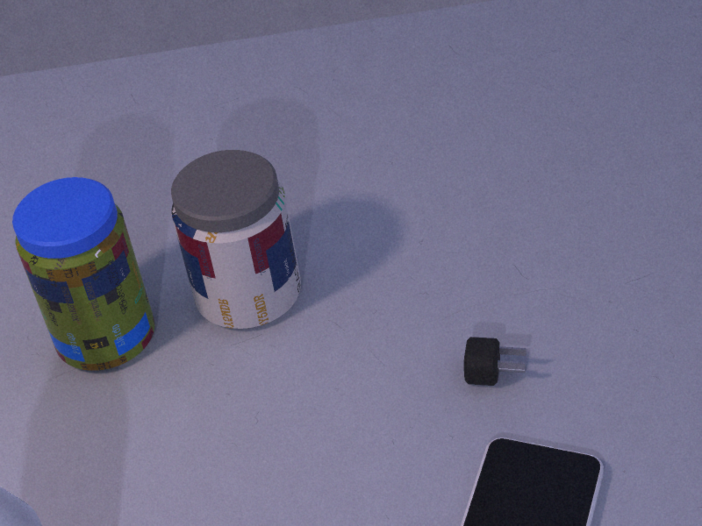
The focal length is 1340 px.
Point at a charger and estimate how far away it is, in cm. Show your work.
Pixel: (489, 360)
Edges: (464, 360), (524, 363)
Size in the image = √((524 − 464)² + (363 − 360)²) = 60 px
Physical size ≈ 4.0 cm
Depth = focal length × physical size / size in the image = 1340 × 4.0 / 60 = 89.3 cm
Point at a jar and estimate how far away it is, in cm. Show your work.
Pixel: (235, 238)
Edges: (215, 151), (258, 325)
Size in the image = √((258 − 215)² + (325 − 151)²) = 179 px
Physical size ≈ 13.0 cm
Depth = focal length × physical size / size in the image = 1340 × 13.0 / 179 = 97.3 cm
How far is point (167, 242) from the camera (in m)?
1.059
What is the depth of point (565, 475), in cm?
85.0
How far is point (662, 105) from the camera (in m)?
1.117
